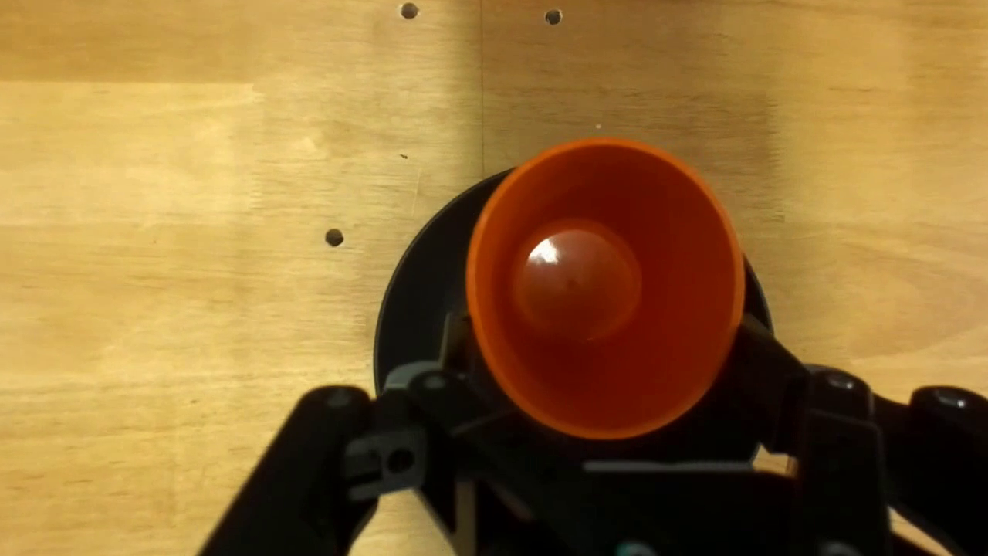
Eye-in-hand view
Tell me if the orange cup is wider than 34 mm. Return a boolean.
true
